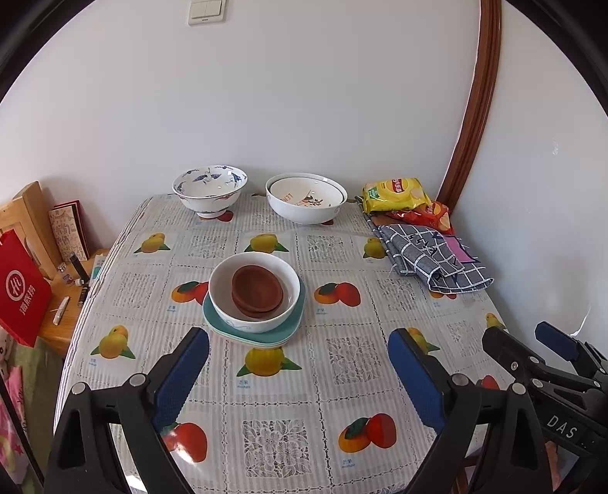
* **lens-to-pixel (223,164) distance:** 597 millimeters
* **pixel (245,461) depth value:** 184 millimeters
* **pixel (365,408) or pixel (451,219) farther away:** Pixel (451,219)
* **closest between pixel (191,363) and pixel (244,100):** Pixel (191,363)
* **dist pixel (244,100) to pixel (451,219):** 776 millimeters
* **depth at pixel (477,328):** 381 millimeters
